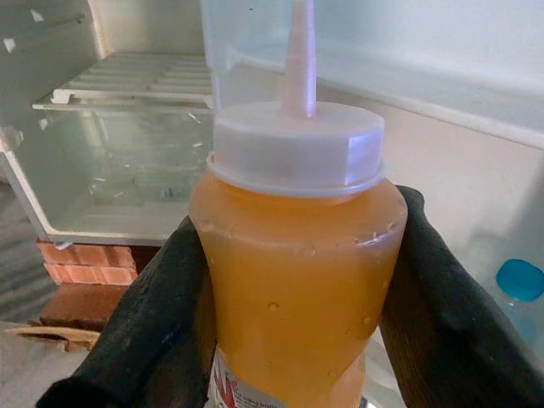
far object the surface at 206,219 vs the surface at 111,182	surface at 111,182
straight-line distance the surface at 111,182 to the surface at 67,138 (centimetres)	11.4
camera-to-surface at 421,221 distance (centimetres)	7.1
the surface at 214,306 camera distance (centimetres)	7.3
the surface at 48,23 distance from the surface at 214,306 (centimetres)	73.4
sensor-to-surface at 507,200 distance (centimetres)	25.8
the surface at 67,138 z distance from camera (centimetres)	66.5
depth to the surface at 48,23 (centimetres)	60.4
